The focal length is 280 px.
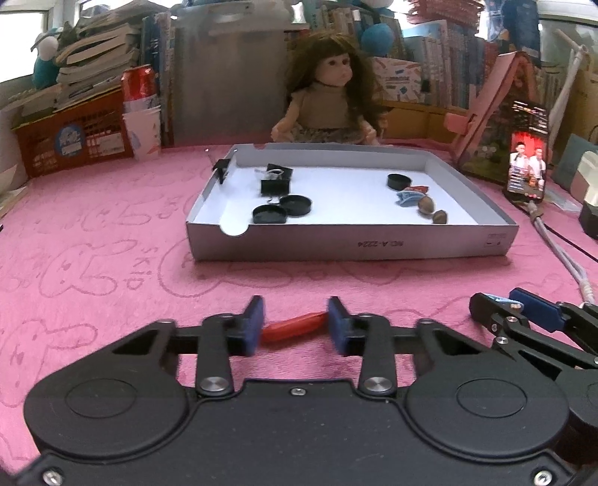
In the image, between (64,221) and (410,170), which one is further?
(410,170)

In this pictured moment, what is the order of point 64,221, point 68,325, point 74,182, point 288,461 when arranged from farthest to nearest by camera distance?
point 74,182 > point 64,221 > point 68,325 > point 288,461

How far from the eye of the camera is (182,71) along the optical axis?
1.510 feet

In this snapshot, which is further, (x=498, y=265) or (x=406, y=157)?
(x=406, y=157)

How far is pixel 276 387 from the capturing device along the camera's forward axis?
60 mm

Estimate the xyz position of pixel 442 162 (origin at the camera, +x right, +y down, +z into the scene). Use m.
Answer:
(0.211, -0.107, 0.361)

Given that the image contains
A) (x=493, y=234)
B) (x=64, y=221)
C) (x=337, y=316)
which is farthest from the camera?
(x=64, y=221)

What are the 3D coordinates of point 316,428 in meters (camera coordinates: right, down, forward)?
(0.004, 0.039, 0.046)

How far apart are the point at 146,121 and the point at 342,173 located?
0.362m

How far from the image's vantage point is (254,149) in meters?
0.393

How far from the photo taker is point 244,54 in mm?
467

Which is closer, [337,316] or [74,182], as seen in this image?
[337,316]

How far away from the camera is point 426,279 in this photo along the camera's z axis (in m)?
0.205

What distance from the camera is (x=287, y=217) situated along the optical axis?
10.82 inches

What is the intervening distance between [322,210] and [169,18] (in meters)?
0.514

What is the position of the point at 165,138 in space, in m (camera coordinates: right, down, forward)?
(-0.272, -0.199, 0.504)

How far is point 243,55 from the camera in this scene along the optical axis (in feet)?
1.536

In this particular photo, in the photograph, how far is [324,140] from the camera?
479 mm

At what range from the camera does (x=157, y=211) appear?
0.287m

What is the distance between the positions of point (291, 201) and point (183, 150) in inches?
12.54

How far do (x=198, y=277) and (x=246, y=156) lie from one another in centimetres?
24.3

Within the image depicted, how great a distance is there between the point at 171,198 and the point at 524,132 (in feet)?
1.748

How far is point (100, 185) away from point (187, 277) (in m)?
0.309
